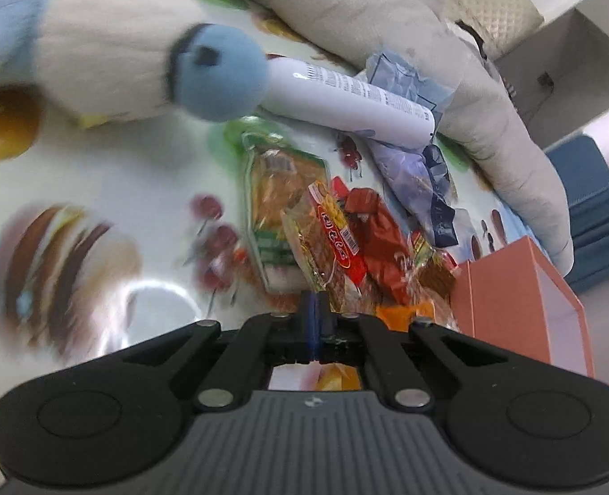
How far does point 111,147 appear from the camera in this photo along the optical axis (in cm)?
20.2

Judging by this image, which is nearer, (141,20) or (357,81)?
(141,20)

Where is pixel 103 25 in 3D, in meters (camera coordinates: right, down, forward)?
(-0.108, -0.113, 0.122)

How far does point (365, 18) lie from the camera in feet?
1.266

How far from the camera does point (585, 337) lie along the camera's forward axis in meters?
0.417

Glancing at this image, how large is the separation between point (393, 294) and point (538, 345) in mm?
163

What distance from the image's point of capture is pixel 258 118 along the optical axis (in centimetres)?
29.6

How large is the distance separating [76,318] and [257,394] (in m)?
0.152

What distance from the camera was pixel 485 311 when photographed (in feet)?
1.105

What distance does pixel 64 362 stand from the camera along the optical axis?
0.465ft

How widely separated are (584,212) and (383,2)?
2.359 metres

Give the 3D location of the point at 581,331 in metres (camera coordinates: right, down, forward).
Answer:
(0.489, 0.163, 0.429)

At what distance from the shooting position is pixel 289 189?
0.269 metres

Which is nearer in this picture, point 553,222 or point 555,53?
point 553,222

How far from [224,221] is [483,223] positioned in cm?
48.6

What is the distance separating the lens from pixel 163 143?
230 mm

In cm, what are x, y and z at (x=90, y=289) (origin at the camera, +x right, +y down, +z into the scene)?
(-12.6, 2.7, 16.7)

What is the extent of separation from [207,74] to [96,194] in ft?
0.353

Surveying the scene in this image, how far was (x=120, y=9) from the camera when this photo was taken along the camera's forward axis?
4.87 inches

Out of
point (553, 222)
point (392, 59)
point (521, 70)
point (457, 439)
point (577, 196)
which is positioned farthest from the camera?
point (521, 70)

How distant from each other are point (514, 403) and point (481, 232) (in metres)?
0.537

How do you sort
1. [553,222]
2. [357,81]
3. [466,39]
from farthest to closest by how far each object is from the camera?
[466,39] → [553,222] → [357,81]

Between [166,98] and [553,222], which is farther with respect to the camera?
[553,222]
